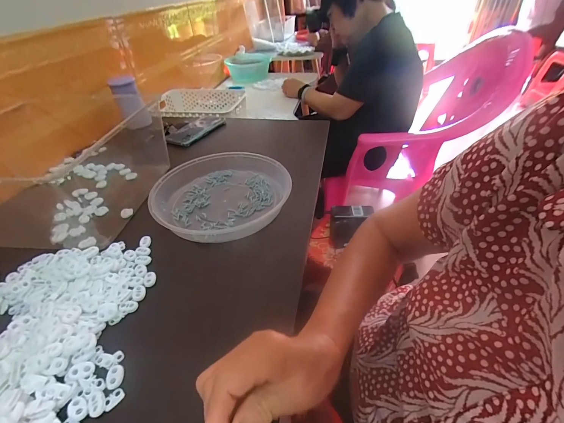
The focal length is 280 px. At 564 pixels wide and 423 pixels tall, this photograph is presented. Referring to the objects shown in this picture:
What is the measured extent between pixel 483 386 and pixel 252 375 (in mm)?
170

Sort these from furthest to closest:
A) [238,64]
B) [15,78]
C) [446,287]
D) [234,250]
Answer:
[238,64], [15,78], [234,250], [446,287]

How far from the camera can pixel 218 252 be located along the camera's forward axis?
1.382 feet

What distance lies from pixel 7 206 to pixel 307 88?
1055 millimetres

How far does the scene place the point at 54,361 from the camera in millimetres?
284

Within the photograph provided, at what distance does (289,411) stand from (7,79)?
0.768 meters

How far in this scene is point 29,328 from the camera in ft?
1.032

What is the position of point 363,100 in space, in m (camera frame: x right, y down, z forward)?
(0.299, -0.407, 1.036)

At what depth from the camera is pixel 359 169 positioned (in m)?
1.054

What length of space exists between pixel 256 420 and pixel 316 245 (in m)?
0.647

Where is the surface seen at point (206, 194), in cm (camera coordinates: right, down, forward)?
(-14.1, -3.2, 52.9)

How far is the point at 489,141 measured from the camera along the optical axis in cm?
23.4

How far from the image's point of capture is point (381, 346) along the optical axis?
35.3 centimetres

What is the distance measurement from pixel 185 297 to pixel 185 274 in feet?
0.104

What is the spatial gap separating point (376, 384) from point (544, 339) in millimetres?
201

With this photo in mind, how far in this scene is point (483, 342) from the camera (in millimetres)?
210

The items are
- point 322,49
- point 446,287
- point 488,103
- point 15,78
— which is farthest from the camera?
point 322,49

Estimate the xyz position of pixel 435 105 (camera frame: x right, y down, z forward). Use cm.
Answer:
(67.1, -46.1, 123.0)

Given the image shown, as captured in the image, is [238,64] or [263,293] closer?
[263,293]

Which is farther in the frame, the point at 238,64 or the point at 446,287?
the point at 238,64

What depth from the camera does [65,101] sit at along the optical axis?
2.271 feet

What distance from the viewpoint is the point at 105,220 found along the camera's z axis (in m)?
0.486

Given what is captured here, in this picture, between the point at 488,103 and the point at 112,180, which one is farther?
the point at 488,103
